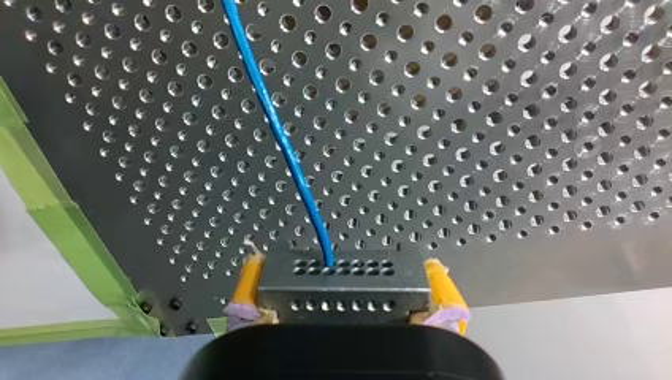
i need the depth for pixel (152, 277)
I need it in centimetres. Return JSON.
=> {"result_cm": 39.2}
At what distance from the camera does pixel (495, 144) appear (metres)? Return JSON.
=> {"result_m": 0.293}
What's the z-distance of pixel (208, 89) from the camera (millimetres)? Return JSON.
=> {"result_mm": 287}
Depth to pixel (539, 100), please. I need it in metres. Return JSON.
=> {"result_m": 0.269}
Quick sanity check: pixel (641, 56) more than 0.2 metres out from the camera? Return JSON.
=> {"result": true}
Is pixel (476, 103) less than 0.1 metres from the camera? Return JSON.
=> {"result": false}
